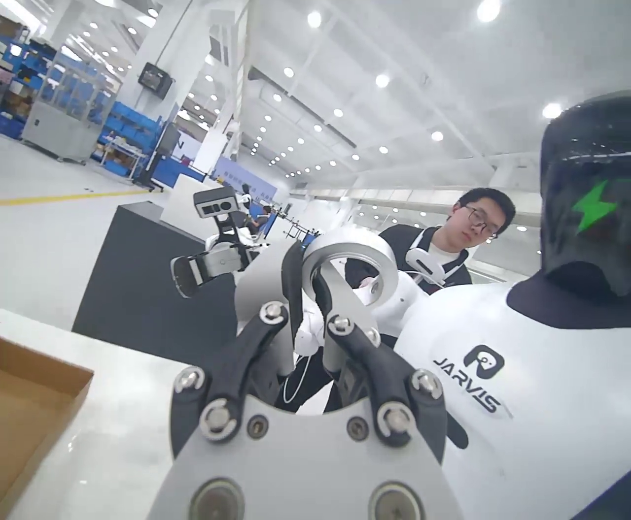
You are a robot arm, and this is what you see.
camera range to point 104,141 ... 4.73 m
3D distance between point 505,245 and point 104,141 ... 8.76 m
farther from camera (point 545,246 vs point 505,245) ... Point 505,245
